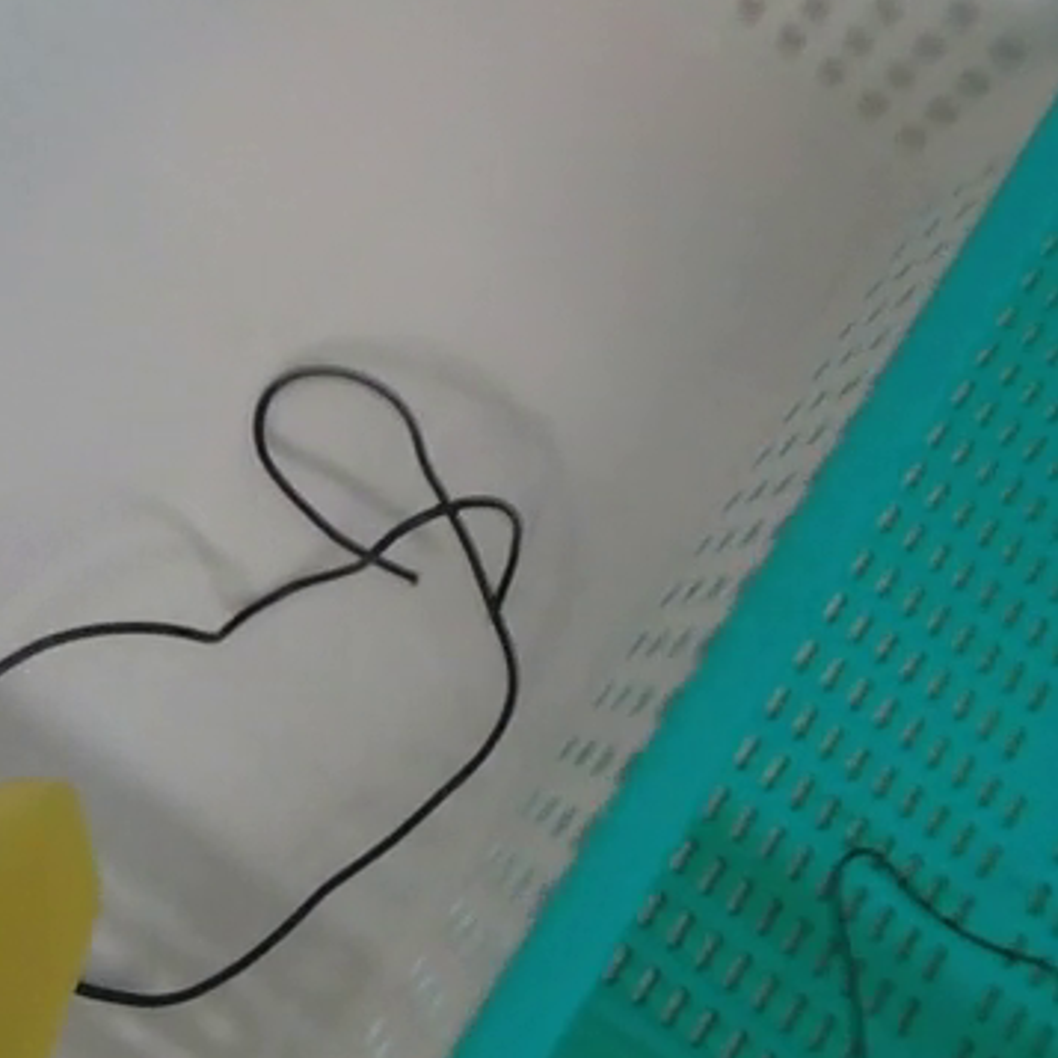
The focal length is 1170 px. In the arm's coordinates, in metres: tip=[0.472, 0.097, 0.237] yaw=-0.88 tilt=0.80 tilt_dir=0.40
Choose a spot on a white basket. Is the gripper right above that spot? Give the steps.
White basket: pixel (143, 42)
Going straight down, the gripper lands at: (366, 794)
Gap right in the image: about -0.068 m
Gap up in the image: about 0.185 m
Image right, in the arm's axes = (cos(yaw), sin(yaw)) = (cos(-0.88), sin(-0.88)) = (0.637, -0.771)
Image up, in the arm's axes = (-sin(yaw), cos(yaw)) = (0.771, 0.637)
Move = gap right * image right + gap up * image up = -0.068 * (0.637, -0.771) + 0.185 * (0.771, 0.637) = (0.099, 0.170) m
New position = tip + move = (0.472, 0.097) + (0.099, 0.170) = (0.571, 0.267) m
Length of the move = sqrt(0.099^2 + 0.170^2) = 0.197 m
Lined up (within 0.02 m)? 0.197 >= 0.02, so no
